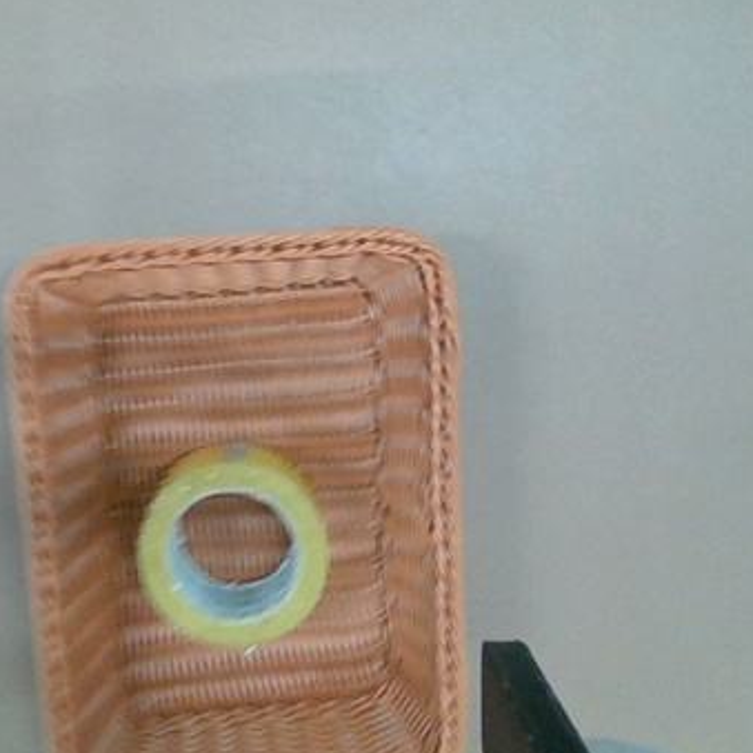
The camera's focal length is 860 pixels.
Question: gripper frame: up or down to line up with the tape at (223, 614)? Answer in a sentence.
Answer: To aim directly at the tape at (223, 614), the end effector must shift, in its own frame, down.

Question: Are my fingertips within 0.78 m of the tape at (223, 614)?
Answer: yep

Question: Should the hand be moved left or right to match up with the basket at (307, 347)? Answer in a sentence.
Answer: Relative to my fingers, the basket at (307, 347) is on my right.

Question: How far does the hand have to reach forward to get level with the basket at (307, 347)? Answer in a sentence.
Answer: Along the gripper's pointing direction, the basket at (307, 347) lies ahead of the fingertips by 36.3 cm.

